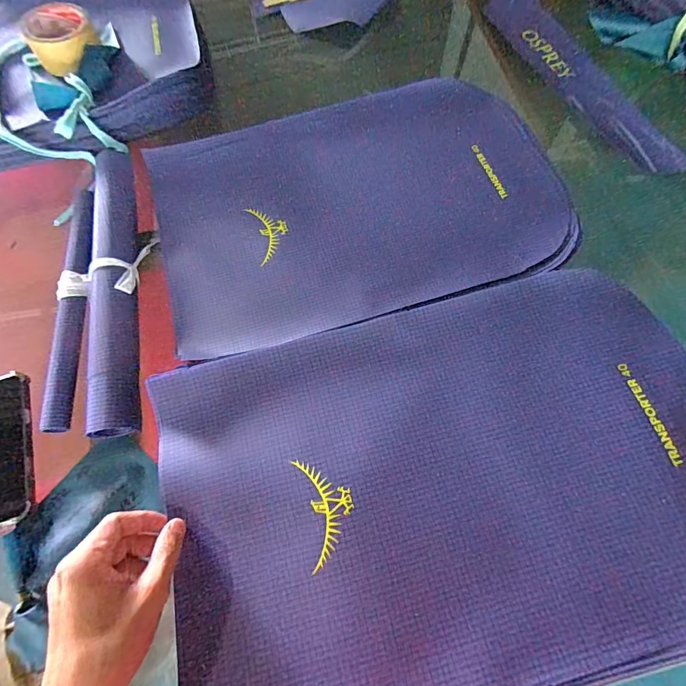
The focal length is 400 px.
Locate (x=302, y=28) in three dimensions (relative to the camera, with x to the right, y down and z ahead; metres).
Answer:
(-0.073, -0.566, 0.713)

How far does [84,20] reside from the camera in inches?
23.35

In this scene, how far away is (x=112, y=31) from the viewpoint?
643 millimetres

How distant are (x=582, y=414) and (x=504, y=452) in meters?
0.087

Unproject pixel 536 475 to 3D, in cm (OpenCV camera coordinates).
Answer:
(20.2, 13.8, 41.3)

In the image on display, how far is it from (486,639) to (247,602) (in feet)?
0.747

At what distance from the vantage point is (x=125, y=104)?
0.576 metres

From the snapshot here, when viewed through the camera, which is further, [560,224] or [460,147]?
[460,147]

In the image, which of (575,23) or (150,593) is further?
(575,23)

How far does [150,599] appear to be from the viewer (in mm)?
291

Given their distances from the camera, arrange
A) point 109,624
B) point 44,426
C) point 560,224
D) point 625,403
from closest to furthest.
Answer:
point 109,624 < point 625,403 < point 44,426 < point 560,224

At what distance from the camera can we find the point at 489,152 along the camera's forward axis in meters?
0.552

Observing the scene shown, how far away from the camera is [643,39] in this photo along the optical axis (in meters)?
0.621

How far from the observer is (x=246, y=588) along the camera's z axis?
35.4 centimetres

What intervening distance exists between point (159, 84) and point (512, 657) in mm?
832

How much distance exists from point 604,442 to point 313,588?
12.48 inches

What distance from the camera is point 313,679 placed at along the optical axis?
0.347m

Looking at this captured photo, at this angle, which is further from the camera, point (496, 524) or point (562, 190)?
point (562, 190)

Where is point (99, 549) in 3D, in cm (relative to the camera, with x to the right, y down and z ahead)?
(-18.1, 15.4, 29.5)

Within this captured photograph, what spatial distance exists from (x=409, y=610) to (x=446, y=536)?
0.078 meters

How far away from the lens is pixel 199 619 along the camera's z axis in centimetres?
32.8

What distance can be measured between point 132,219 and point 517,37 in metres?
0.705

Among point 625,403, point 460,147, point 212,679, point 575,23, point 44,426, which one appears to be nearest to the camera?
point 212,679
